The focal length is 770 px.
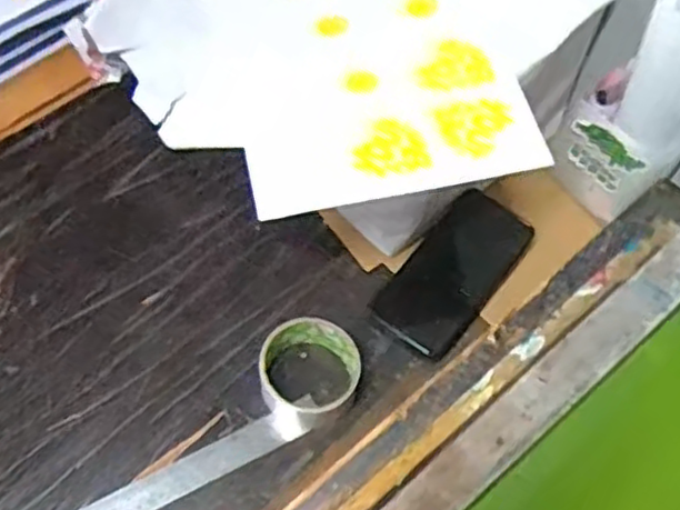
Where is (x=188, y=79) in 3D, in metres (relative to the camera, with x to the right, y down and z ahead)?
(-0.123, -0.136, 0.641)

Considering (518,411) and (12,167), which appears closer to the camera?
(518,411)

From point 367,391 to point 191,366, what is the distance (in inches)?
6.16

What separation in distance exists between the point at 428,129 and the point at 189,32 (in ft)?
0.754

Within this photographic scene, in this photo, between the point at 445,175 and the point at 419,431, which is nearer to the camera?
the point at 419,431

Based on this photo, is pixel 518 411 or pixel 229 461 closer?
pixel 518 411

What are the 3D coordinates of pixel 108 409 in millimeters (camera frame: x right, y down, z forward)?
(-201, 134, 645)

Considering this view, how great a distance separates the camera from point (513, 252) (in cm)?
72.2

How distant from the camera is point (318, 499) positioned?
18.40 inches

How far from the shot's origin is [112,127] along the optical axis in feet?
2.568

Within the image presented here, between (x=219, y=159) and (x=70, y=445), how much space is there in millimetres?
316

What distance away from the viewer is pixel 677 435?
505mm

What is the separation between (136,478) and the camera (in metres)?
0.614

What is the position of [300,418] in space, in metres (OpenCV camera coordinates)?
(-0.035, 0.140, 0.640)

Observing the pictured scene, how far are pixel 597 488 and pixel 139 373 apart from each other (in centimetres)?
38.7

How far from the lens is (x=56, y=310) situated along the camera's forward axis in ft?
2.259

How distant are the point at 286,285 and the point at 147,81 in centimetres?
21.0

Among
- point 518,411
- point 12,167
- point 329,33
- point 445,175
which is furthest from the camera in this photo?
point 12,167

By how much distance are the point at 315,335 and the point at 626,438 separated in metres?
0.276

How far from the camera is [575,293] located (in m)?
0.547

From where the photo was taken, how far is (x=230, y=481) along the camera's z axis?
620 millimetres

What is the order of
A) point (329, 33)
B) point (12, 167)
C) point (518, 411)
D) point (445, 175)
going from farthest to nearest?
point (12, 167) → point (329, 33) → point (445, 175) → point (518, 411)

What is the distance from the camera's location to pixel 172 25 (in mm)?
685
